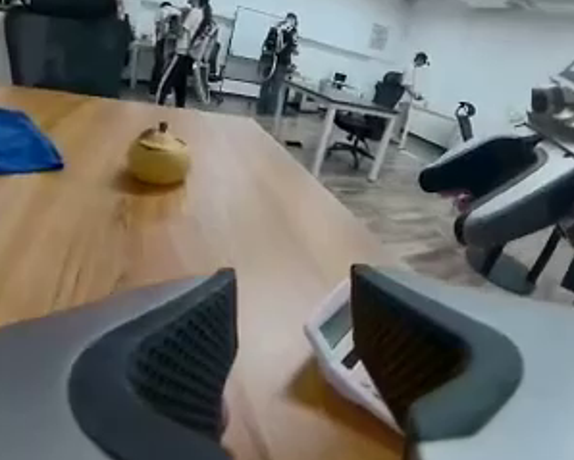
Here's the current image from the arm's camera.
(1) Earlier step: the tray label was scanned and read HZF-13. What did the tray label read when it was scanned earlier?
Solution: The tray label read HZF-13.
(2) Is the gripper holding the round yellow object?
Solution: No, it is sitting on the table.
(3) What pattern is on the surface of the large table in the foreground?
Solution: It has a light brown wood-grain pattern.
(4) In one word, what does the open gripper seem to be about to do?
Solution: Grasping
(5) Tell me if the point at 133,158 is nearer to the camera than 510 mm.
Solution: Yes.
